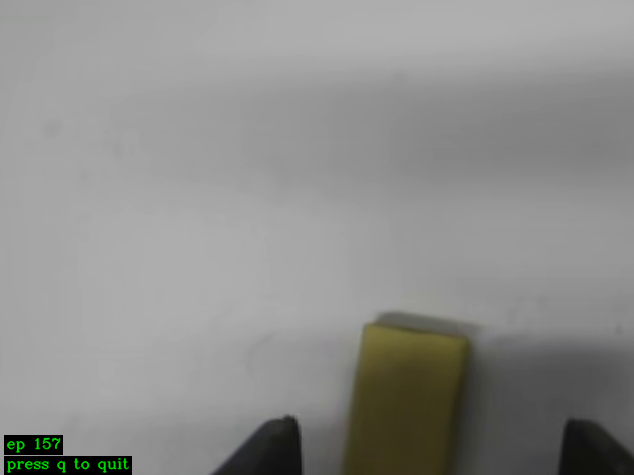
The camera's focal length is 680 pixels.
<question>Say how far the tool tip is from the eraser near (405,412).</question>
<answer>0.6 inches</answer>
